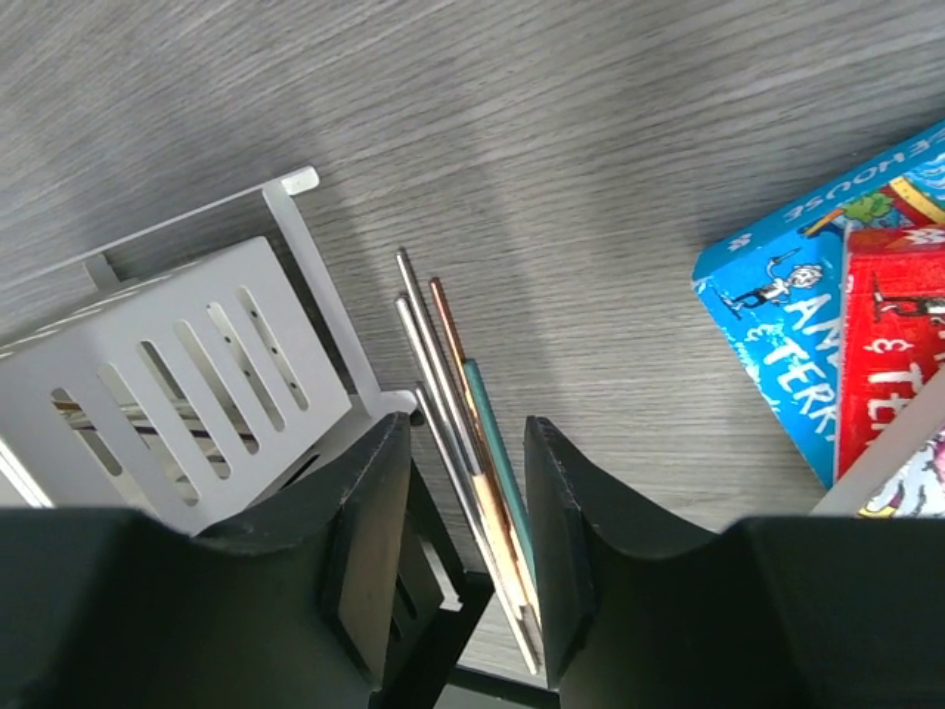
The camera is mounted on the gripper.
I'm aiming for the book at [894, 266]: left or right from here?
Right
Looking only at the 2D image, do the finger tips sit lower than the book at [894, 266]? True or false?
True
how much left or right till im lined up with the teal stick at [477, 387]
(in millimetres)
Right 4 millimeters
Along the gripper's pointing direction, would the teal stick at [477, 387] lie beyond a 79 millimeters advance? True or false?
False
